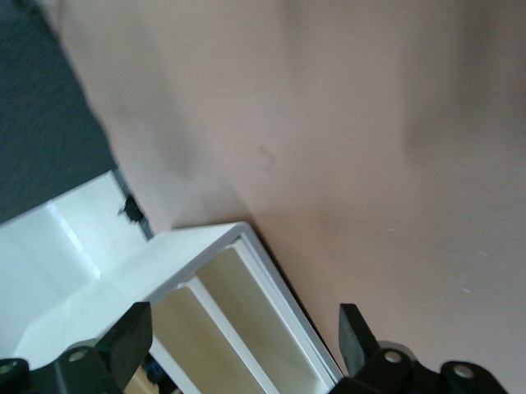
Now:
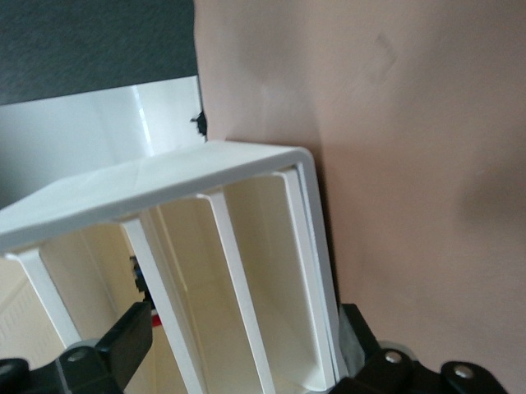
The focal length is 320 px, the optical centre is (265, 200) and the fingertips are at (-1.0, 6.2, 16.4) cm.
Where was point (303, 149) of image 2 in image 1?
[241, 222]
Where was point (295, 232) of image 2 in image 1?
[259, 284]
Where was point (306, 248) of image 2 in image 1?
[271, 292]
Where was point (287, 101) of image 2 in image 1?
[214, 190]
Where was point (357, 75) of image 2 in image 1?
[256, 169]
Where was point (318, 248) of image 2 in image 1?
[280, 289]
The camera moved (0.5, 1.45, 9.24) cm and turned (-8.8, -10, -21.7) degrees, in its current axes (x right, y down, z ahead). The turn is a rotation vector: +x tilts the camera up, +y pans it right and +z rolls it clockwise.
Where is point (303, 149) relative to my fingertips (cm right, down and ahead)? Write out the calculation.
In image 1: (241, 222)
Lens distortion: small
Corrected for the turn = (241, 222) rotated by (8.8, 10, 21.7) degrees = (299, 174)
Shift in y = 174 - 149 = 25 px
Pixels from centre = 174 - 200 = -26 px
Depth = (focal length * move down - pixels from centre * move ahead) / shift = (320 * 1.45 - (-26) * 9.24) / 25 = (464 - (-240.24)) / 25 = 704.24 / 25 = 28.2 cm
Right of the camera = (x - centre x) * depth / focal length = (303 - 265) * 28.2 / 320 = 3.3 cm
Down from the camera = (y - centre y) * depth / focal length = (149 - 200) * 28.2 / 320 = -4.5 cm
From the fingertips = (right, down, depth) - fingertips = (3.3, -4.5, 28.2) - (-1.0, 6.2, 16.4) = (4.3, -10.7, 11.8) cm
Is that point where the fingertips would close? no
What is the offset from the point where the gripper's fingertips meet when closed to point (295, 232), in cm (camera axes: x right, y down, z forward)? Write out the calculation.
In image 1: (259, 284)
Lens distortion: small
Corrected for the turn = (259, 284) rotated by (8.8, 10, 21.7) degrees = (292, 237)
Shift in y = 237 - 232 = 5 px, too small to triangulate
Depth ~ 30.1 cm
Right of the camera = (x - centre x) * depth / focal length = (295 - 265) * 30.1 / 320 = 2.8 cm
Down from the camera = (y - centre y) * depth / focal length = (232 - 200) * 30.1 / 320 = 3.0 cm
From the fingertips = (right, down, depth) - fingertips = (2.8, 3.0, 30.1) - (-1.0, 6.2, 16.4) = (3.8, -3.2, 13.7) cm
Is that point where the fingertips would close? no
